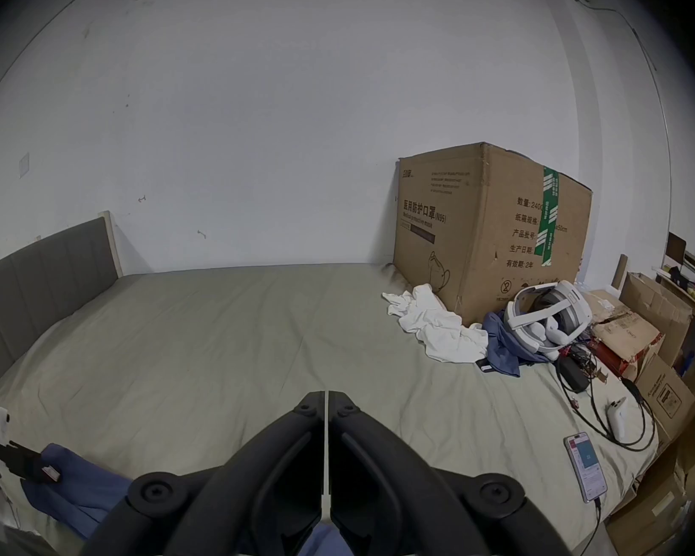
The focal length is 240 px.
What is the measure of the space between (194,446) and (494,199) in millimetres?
775

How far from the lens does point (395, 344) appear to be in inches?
22.21

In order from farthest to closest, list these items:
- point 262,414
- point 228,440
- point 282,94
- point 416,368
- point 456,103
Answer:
point 456,103 → point 282,94 → point 416,368 → point 262,414 → point 228,440

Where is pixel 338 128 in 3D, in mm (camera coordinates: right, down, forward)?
(-25, -652, 932)

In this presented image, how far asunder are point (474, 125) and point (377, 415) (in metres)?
1.322

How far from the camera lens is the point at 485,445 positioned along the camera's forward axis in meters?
0.299

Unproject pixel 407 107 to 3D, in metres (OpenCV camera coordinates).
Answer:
(0.286, -0.782, 0.920)

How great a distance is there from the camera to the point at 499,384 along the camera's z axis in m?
0.428

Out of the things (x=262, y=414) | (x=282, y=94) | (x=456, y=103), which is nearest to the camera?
(x=262, y=414)

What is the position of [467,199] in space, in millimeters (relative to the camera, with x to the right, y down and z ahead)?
(302, -199, 546)

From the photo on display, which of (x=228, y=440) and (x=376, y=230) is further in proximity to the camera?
(x=376, y=230)

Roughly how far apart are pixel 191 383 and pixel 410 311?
58.1 cm

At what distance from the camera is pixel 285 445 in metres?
0.063

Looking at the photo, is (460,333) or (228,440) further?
(460,333)

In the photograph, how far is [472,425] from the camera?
1.122ft

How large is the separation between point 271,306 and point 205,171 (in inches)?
28.88

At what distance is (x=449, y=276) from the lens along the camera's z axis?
2.136 ft

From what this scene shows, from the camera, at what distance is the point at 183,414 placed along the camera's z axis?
0.316 metres

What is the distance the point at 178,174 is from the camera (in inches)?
34.88

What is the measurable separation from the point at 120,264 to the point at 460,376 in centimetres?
163.4

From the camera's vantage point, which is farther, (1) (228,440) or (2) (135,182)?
(2) (135,182)

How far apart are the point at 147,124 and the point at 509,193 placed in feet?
4.869

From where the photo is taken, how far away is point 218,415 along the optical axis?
1.090 feet
